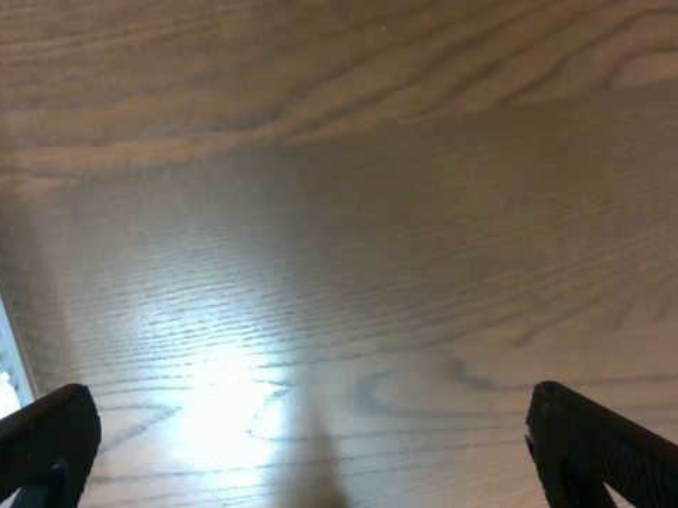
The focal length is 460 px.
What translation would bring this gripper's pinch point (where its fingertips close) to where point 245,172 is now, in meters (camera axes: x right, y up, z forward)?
(-0.056, 0.089, 0.209)

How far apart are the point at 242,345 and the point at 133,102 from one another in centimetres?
18.4

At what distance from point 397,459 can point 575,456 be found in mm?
323

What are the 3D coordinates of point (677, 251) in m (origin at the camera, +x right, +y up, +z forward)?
(0.249, 0.002, 0.356)

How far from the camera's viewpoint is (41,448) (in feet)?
0.240

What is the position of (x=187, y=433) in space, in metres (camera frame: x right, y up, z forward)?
(-0.119, -0.141, 0.351)

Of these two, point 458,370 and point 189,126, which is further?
point 458,370

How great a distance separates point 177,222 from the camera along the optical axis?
0.307 metres

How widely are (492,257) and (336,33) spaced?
0.617ft

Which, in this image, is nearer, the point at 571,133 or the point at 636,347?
the point at 571,133

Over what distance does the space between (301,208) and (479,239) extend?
0.424ft

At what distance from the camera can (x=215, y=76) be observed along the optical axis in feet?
0.939

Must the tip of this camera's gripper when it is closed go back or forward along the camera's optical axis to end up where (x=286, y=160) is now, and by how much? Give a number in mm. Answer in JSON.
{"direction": "forward", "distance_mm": 211}

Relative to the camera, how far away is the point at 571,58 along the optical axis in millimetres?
310

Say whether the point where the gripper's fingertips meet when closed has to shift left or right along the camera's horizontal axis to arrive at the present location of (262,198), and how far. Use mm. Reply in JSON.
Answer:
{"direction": "left", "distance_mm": 45}

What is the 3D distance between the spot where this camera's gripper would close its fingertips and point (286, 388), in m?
0.266

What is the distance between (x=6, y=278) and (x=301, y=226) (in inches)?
8.32

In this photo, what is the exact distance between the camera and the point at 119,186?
0.974 ft

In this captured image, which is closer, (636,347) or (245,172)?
(245,172)

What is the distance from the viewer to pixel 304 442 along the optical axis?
36.4cm

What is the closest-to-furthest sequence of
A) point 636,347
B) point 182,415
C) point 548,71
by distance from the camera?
point 548,71 < point 182,415 < point 636,347

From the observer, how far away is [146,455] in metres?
0.352

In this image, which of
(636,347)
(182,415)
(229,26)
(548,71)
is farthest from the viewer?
(636,347)

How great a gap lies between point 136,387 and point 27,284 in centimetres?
10.8

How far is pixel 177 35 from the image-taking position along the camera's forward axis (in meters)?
0.277

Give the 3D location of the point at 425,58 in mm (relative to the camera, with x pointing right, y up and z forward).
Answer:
(55, 126, 299)

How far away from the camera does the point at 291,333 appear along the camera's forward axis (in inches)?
13.32
